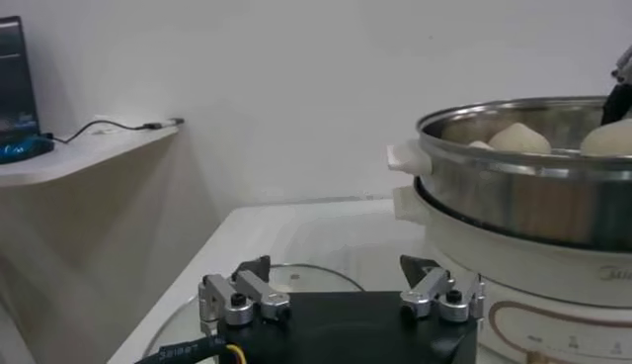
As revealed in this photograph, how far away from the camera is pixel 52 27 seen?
2.174 ft

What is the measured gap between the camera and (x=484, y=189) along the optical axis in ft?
0.901

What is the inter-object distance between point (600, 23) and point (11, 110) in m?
1.149

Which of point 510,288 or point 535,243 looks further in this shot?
point 510,288

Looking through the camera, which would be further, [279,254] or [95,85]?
[95,85]

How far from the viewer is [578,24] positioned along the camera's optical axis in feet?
1.875

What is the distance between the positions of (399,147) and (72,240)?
87.8 cm

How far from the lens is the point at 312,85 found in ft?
2.164

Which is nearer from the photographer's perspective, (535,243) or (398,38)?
(535,243)

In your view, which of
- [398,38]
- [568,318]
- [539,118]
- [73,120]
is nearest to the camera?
[568,318]

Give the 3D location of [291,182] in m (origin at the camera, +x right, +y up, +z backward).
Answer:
(-0.062, 0.006, -0.736)

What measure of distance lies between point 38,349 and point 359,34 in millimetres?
1269

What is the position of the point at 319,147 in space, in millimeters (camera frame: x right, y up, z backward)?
(1, 80, -703)

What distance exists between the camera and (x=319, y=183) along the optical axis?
732 mm

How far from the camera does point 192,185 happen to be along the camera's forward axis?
0.757 m

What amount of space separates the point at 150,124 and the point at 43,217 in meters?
0.438

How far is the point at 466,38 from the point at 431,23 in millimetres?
72

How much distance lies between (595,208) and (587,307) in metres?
0.091

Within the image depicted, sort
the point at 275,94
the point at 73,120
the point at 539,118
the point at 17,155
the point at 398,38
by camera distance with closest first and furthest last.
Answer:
the point at 539,118 < the point at 17,155 < the point at 398,38 < the point at 275,94 < the point at 73,120

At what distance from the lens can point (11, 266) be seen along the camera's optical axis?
0.875 m

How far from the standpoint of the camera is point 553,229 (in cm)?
24.9

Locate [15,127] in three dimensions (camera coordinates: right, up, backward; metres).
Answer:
(-0.639, 0.122, -0.675)

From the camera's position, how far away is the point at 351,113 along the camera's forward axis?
0.672 m
